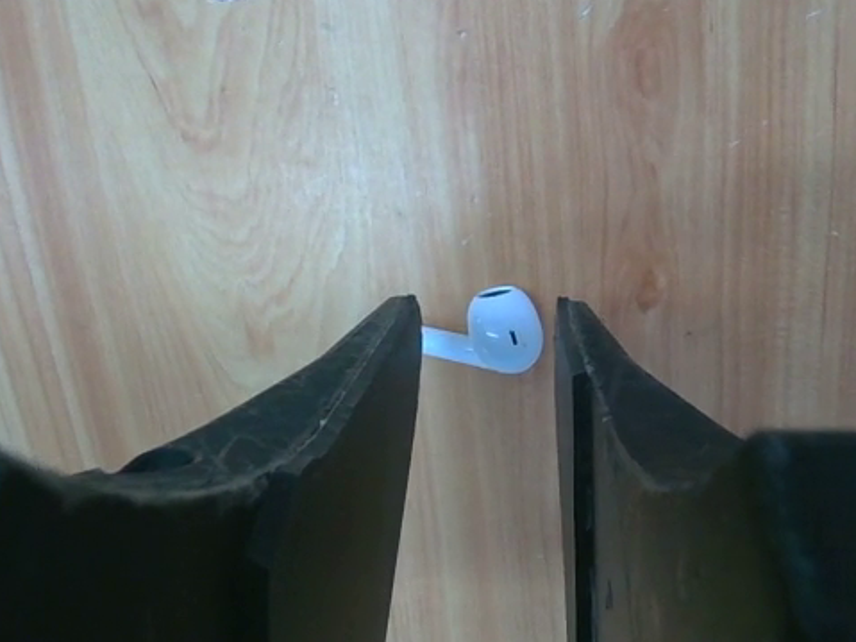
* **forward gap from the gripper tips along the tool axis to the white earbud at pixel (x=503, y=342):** 8 mm
